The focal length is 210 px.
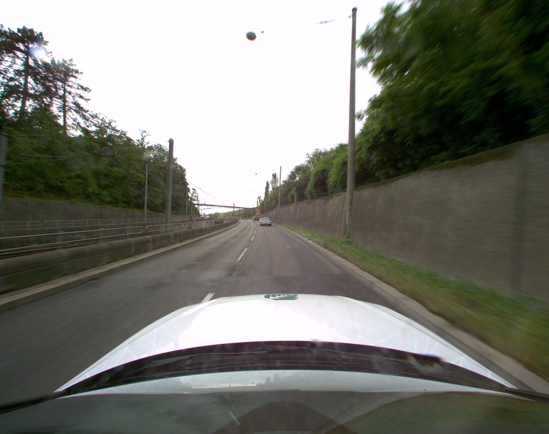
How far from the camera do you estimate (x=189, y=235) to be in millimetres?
12561

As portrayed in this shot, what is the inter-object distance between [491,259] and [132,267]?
8.50 meters

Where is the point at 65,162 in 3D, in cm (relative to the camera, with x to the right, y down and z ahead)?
(-2694, -669, 2602)

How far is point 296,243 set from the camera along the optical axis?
37.6 ft

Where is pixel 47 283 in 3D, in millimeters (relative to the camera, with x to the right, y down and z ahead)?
(-4916, 1412, 4367)

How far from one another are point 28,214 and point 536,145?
104 feet

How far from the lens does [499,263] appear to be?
10.7 feet

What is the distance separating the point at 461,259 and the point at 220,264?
603 centimetres

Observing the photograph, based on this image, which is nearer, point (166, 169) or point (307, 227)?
point (166, 169)

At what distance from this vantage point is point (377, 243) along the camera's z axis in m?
6.96

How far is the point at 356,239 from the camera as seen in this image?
28.2 ft

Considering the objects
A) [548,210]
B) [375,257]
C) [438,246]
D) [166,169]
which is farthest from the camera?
[166,169]

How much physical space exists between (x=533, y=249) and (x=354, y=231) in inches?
242

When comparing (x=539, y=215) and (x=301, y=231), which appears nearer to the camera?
(x=539, y=215)

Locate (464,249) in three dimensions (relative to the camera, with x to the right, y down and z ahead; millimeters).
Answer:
(3493, 633, 3849)

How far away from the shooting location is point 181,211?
2765 inches

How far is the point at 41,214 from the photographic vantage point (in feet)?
66.8

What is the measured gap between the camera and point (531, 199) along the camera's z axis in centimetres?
296

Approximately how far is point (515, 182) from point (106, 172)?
43.7 metres

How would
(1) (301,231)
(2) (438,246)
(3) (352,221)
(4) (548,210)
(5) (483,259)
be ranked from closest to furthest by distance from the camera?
1. (4) (548,210)
2. (5) (483,259)
3. (2) (438,246)
4. (3) (352,221)
5. (1) (301,231)

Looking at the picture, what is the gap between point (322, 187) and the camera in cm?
1996

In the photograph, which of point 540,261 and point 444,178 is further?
point 444,178

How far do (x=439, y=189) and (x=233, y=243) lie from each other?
9488 mm
